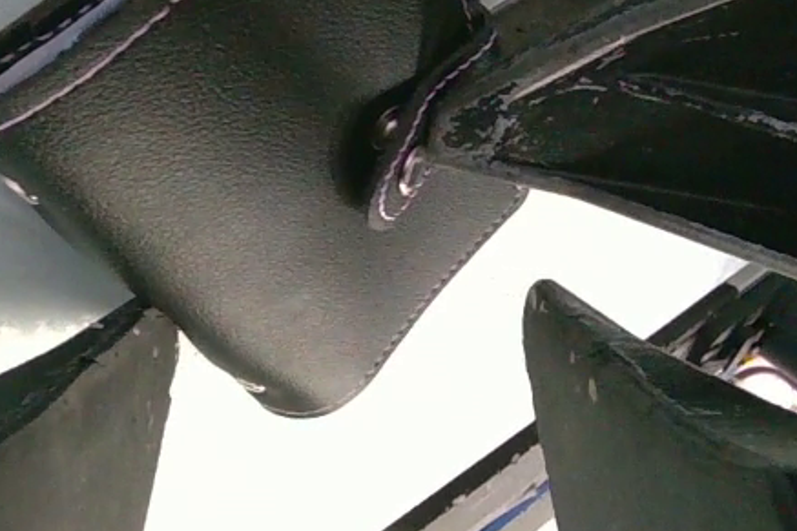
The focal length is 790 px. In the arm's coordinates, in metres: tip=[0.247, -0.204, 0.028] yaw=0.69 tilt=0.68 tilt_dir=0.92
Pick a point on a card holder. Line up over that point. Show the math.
Card holder: at (216, 143)
Going straight down, the gripper lands at: (336, 289)
Error right in the image ≈ -0.019 m
Error up in the image ≈ 0.043 m
Image right, in the arm's axes = (cos(yaw), sin(yaw)) = (cos(0.69), sin(0.69)) = (0.771, 0.637)
Image up, in the arm's axes = (-sin(yaw), cos(yaw)) = (-0.637, 0.771)
Move = error right × image right + error up × image up = -0.019 × (0.771, 0.637) + 0.043 × (-0.637, 0.771) = (-0.042, 0.021) m
Goal = tip + move = (0.247, -0.204) + (-0.042, 0.021) = (0.205, -0.183) m
Length of the move = √((-0.042)² + 0.021²) = 0.047 m
Lined up before the move (within 0.02 m)? 0.047 ≥ 0.02, so no
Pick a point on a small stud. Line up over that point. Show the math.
Small stud: at (411, 170)
Going straight down, the gripper lands at: (336, 289)
Error right in the image ≈ 0.016 m
Error up in the image ≈ 0.024 m
Image right, in the arm's axes = (cos(yaw), sin(yaw)) = (cos(0.69), sin(0.69)) = (0.771, 0.637)
Image up, in the arm's axes = (-sin(yaw), cos(yaw)) = (-0.637, 0.771)
Move = error right × image right + error up × image up = 0.016 × (0.771, 0.637) + 0.024 × (-0.637, 0.771) = (-0.003, 0.029) m
Goal = tip + move = (0.247, -0.204) + (-0.003, 0.029) = (0.244, -0.175) m
Length of the move = √((-0.003)² + 0.029²) = 0.029 m
Lined up before the move (within 0.02 m)? 0.029 ≥ 0.02, so no
